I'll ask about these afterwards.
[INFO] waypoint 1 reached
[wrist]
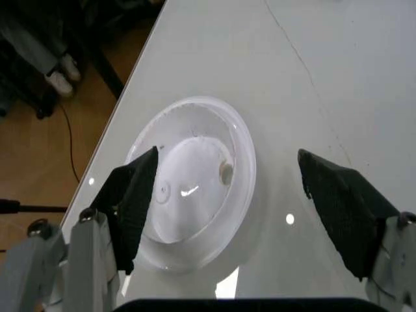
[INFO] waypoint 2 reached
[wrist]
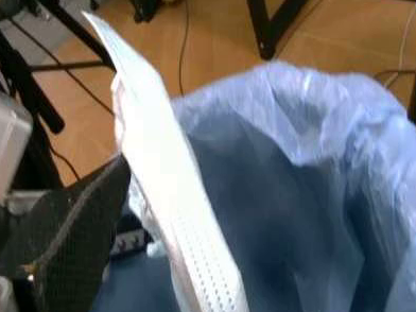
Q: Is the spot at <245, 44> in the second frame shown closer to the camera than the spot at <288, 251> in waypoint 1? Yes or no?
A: No.
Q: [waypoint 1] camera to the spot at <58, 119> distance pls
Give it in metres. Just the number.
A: 1.54
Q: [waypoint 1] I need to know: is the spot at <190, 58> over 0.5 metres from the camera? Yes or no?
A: No.
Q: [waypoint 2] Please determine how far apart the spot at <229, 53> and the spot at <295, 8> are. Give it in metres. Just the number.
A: 0.33
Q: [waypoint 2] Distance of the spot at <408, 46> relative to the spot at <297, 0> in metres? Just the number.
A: 0.50
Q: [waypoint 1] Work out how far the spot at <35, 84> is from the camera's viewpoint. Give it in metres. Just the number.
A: 1.61
